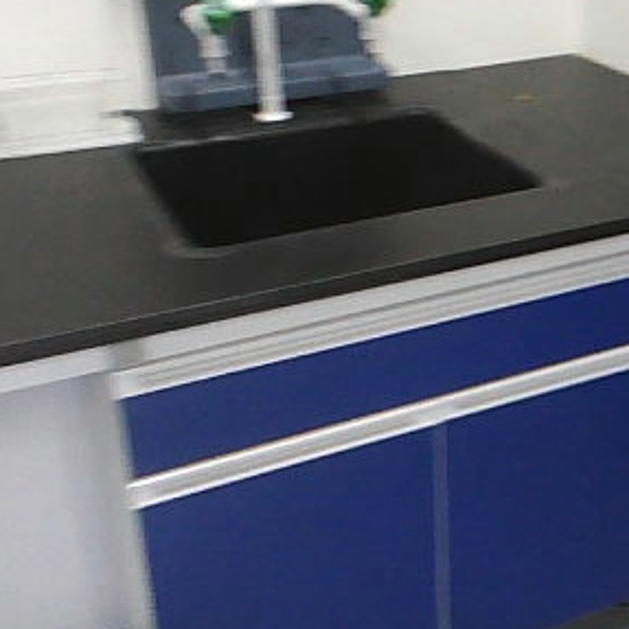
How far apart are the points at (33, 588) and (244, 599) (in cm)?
45.7
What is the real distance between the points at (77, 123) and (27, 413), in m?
0.440
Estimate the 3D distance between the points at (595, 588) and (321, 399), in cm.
62.8
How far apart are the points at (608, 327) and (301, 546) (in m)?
0.500
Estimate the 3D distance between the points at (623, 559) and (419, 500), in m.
0.412
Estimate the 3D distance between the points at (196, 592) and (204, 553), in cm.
5.8
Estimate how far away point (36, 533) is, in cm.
160.6
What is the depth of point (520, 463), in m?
1.503
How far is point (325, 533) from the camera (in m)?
1.388
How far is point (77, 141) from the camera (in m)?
1.631
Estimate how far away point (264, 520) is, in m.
1.333
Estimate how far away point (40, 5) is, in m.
1.685
